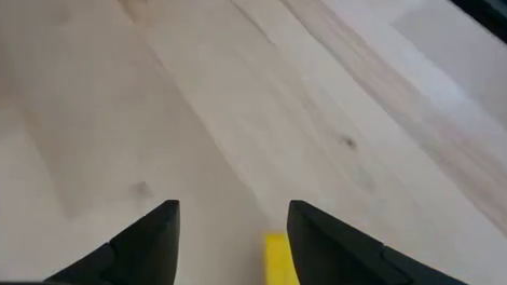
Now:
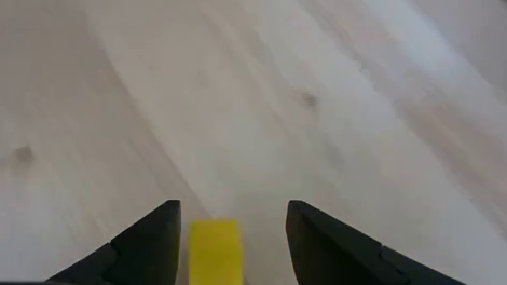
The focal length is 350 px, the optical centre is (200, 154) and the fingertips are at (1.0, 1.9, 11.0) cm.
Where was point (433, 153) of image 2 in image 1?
[452, 181]
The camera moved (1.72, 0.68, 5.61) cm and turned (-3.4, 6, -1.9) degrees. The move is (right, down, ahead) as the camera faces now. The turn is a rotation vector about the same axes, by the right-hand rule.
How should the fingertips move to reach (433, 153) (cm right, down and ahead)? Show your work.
Match in image 1: (452, 181)
Lens distortion: small
Without the rotation = (452, 181) rotated by (3.4, -6, 1.9) degrees = (399, 166)
Shift in x = 399 − 433 = -34 px
Pixels from centre = 399 − 200 = 199 px
Depth = (focal length × move right − pixels from centre × move ahead) ÷ shift = (350 × 1.72 − 199 × 5.61) ÷ (-34) = (602 − 1116.39) ÷ (-34) = -514.39 ÷ (-34) = 15.1 cm
Right of the camera = (x − centre x) × depth ÷ focal length = (433 − 200) × 15.1 ÷ 350 = 10.1 cm
Down from the camera = (y − centre y) × depth ÷ focal length = (153 − 154) × 15.1 ÷ 350 = 0.0 cm
Offset = (right, down, depth) − fingertips = (10.1, 0.0, 15.1) − (1.0, 1.9, 11.0) = (9.1, -1.9, 4.1) cm
Between the fingers? no
